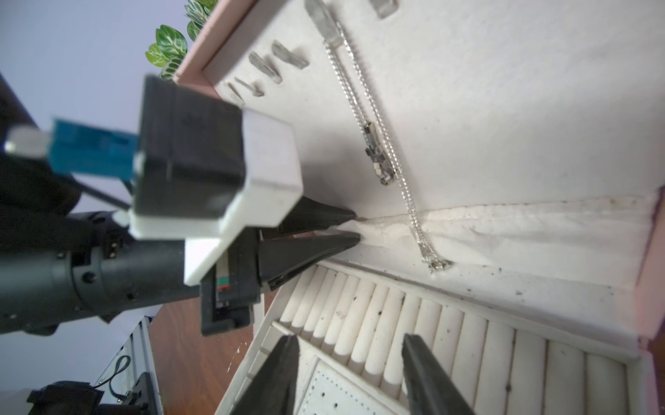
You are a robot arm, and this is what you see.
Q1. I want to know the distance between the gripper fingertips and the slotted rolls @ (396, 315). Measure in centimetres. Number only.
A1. 11.5

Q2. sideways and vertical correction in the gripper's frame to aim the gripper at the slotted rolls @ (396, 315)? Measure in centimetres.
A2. 4.4 right and 7.4 down

